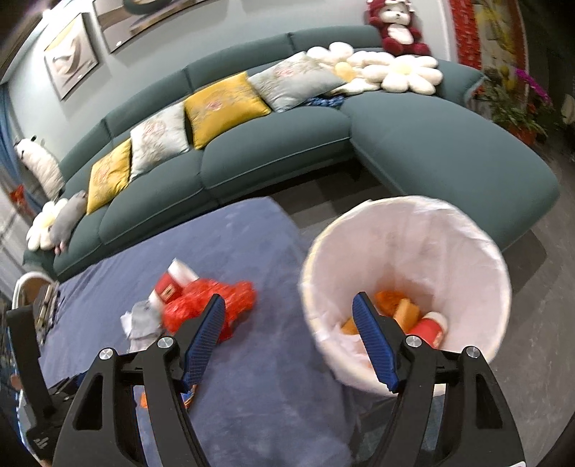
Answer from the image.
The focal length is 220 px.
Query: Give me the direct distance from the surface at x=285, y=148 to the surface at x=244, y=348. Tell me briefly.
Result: The distance of the surface at x=285, y=148 from the surface at x=244, y=348 is about 79.3 cm.
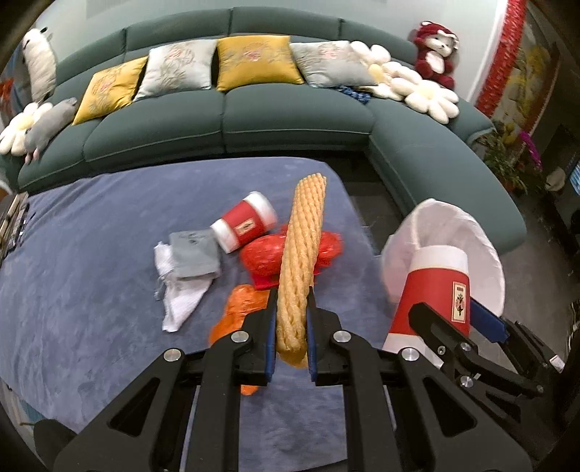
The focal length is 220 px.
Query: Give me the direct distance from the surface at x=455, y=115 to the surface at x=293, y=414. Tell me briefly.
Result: The distance of the surface at x=455, y=115 from the surface at x=293, y=414 is about 167.7 cm.
